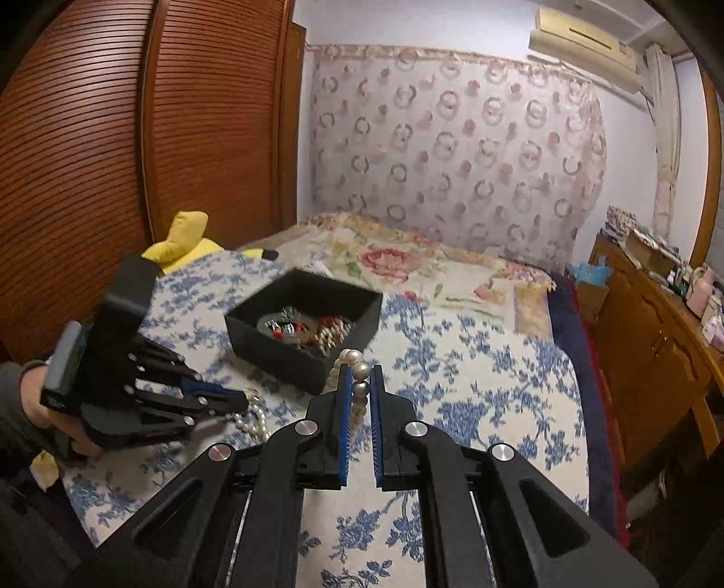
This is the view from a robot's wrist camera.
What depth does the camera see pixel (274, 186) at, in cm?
Pixel (274, 186) sits about 131.3 centimetres away.
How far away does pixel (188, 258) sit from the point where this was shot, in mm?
The depth is 658 millimetres.
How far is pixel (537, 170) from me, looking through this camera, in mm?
The depth is 1494 millimetres.
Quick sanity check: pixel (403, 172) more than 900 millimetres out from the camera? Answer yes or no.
yes
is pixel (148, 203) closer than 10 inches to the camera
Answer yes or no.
no
